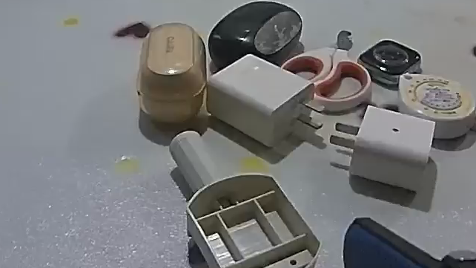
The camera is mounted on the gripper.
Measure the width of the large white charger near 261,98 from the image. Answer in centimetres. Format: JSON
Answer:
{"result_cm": 5.6}
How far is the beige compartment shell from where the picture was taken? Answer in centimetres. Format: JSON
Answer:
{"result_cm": 24.5}
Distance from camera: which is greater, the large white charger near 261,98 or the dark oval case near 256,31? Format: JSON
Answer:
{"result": "dark oval case"}
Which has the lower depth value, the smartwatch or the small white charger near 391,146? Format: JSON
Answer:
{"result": "small white charger"}
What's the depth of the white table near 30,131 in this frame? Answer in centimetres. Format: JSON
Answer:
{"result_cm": 34.1}
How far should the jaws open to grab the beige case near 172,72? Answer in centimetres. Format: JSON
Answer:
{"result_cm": 4.1}
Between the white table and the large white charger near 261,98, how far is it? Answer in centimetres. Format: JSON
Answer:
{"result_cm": 14.4}
